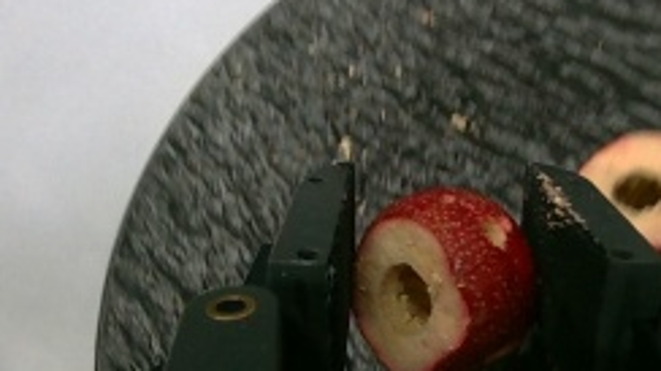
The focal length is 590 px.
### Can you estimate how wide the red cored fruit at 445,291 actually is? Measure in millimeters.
I'd put it at 30 millimeters.

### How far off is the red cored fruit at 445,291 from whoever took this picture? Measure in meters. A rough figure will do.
Depth: 0.09 meters.

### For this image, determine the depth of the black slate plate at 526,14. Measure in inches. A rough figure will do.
Looks like 6 inches.

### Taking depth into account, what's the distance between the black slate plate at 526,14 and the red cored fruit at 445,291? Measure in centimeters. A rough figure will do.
Just about 10 centimeters.

